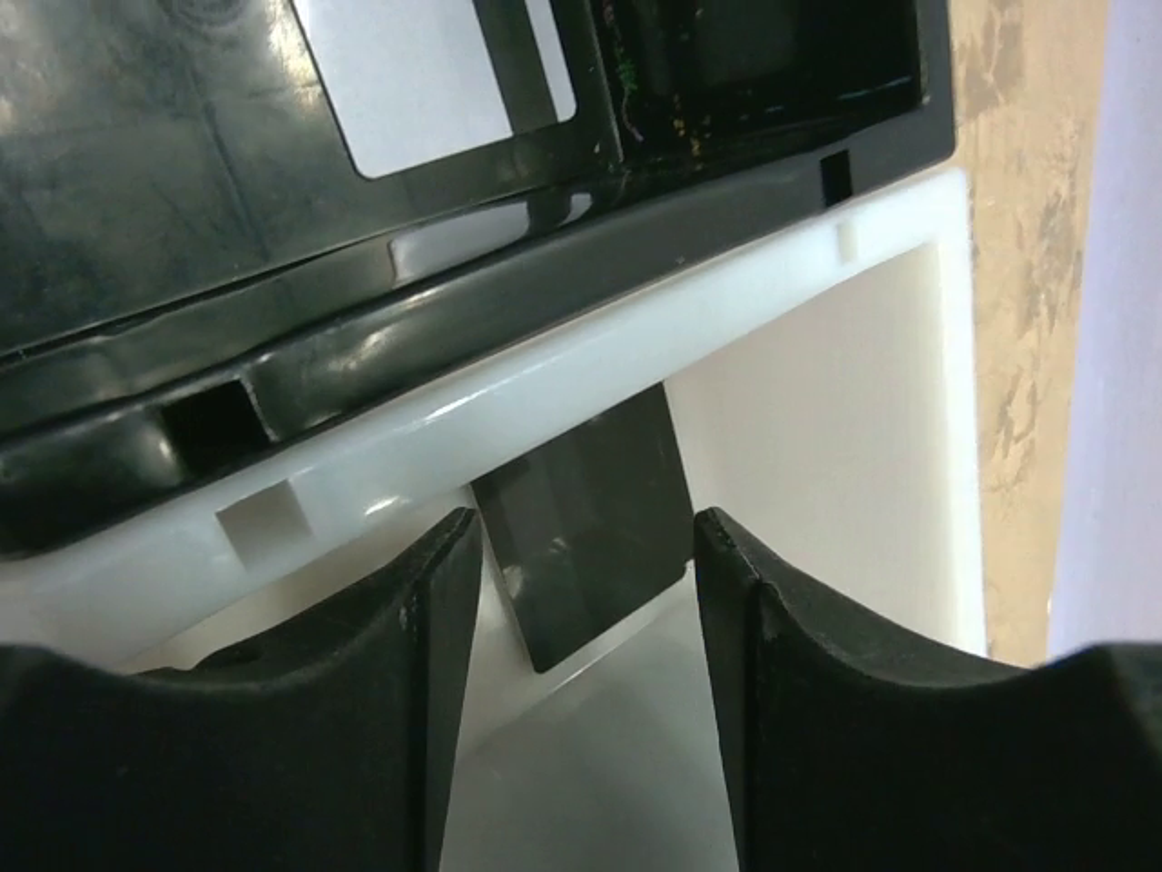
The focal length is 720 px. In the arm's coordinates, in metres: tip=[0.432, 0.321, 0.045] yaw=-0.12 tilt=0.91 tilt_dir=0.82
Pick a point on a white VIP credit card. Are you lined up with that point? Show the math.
White VIP credit card: pixel (429, 80)
Going straight down, the gripper lands at: (527, 496)
Gap right in the picture ~ -0.020 m
Gap up in the picture ~ 0.088 m
Picture right, in the arm's axes = (cos(yaw), sin(yaw)) = (cos(-0.12), sin(-0.12)) = (0.993, -0.120)
Picture up, in the arm's axes = (-sin(yaw), cos(yaw)) = (0.120, 0.993)
Move = gap right * picture right + gap up * picture up = -0.020 * (0.993, -0.120) + 0.088 * (0.120, 0.993) = (-0.009, 0.090) m
New position = tip + move = (0.432, 0.321) + (-0.009, 0.090) = (0.423, 0.411) m
Length of the move = sqrt((-0.009)**2 + 0.090**2) = 0.090 m
Lined up (within 0.02 m)? 0.090 >= 0.02, so no
